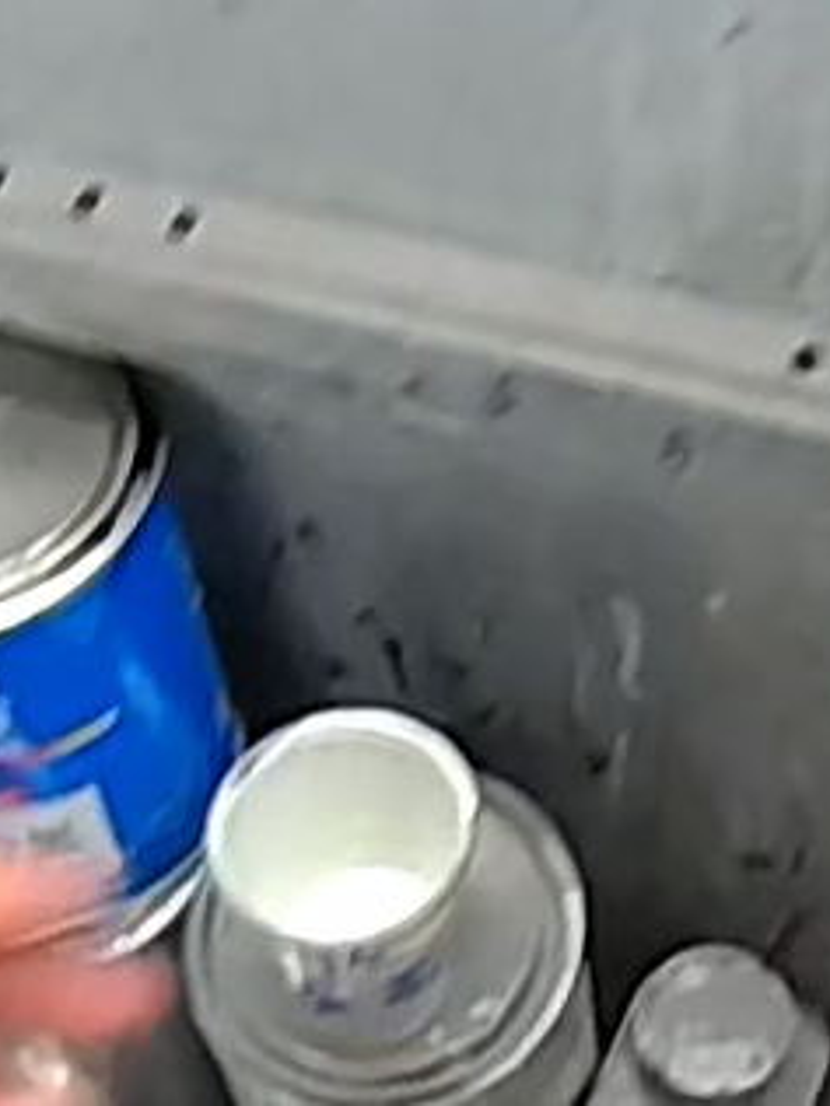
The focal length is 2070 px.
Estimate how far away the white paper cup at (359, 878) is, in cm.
52.1
